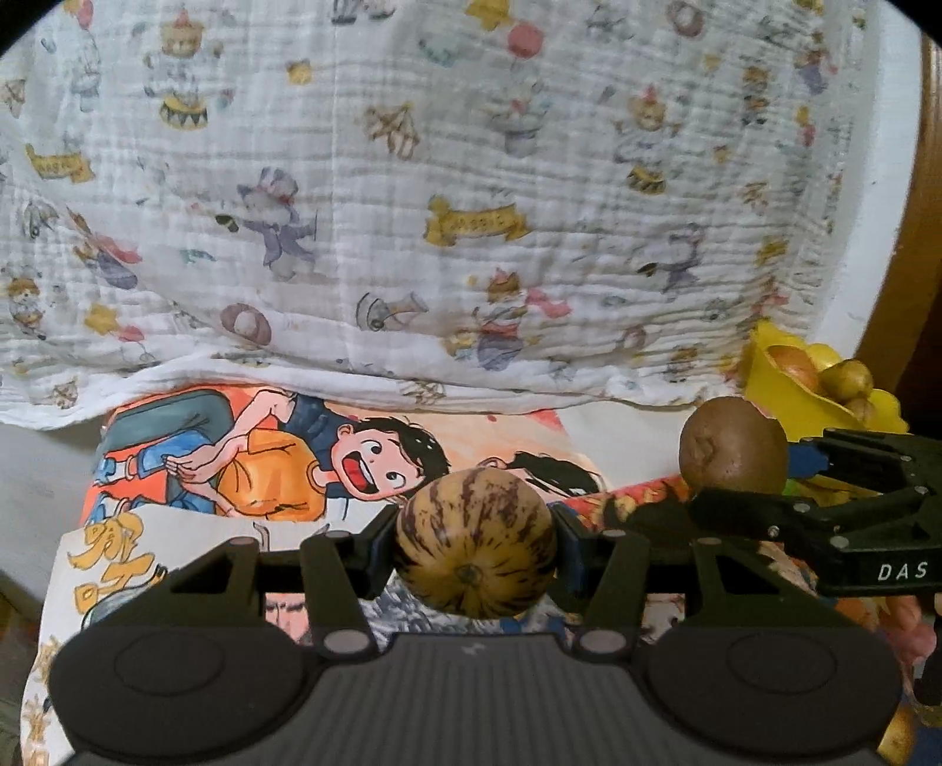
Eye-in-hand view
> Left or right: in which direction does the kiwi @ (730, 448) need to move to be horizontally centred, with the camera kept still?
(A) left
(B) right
(A)
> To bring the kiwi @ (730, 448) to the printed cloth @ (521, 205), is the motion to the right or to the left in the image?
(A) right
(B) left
(B)
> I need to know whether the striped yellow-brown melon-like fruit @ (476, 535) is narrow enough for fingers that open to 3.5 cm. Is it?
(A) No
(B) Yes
(A)
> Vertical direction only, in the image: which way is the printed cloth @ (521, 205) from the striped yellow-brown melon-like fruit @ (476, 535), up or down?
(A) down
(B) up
(B)
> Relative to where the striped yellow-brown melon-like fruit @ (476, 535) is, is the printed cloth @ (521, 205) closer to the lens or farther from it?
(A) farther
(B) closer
(A)
